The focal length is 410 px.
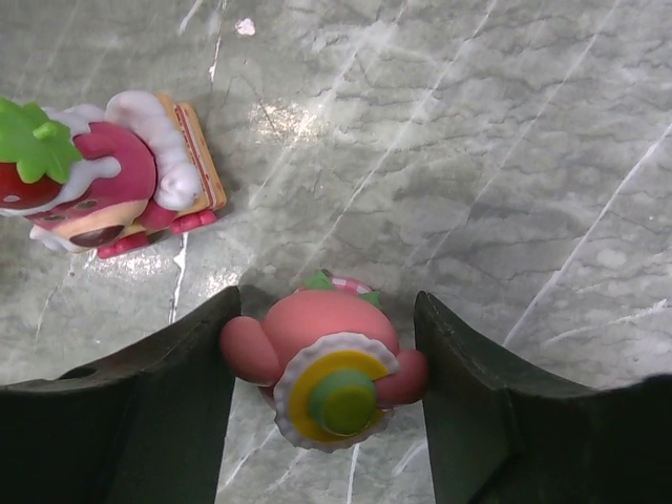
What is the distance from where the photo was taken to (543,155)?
5.61 inches

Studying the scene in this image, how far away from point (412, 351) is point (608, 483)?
0.07 meters

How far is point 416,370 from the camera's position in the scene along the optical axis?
0.10 m

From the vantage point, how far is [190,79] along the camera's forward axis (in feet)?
0.47

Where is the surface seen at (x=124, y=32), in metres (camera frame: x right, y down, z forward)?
(-0.076, -0.076, 0.141)

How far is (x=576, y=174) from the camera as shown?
143 mm

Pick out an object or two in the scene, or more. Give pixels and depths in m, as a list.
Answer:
- round pink plastic figurine (331, 372): 0.100 m
- marble table (473, 158): 0.143 m

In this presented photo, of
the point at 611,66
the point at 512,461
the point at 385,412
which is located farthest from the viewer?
the point at 611,66

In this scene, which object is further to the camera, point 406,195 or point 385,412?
point 406,195

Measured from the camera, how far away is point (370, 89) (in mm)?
141

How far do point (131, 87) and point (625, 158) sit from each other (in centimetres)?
17.5

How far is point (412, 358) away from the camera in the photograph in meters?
0.10

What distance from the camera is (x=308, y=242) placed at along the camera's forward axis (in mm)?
150

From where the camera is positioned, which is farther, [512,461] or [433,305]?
[433,305]

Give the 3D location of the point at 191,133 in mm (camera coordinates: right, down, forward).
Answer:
(-49, -37, 132)

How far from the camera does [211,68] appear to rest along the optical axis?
142 mm

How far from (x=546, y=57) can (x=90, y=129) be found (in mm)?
140

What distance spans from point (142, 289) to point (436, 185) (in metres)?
0.12
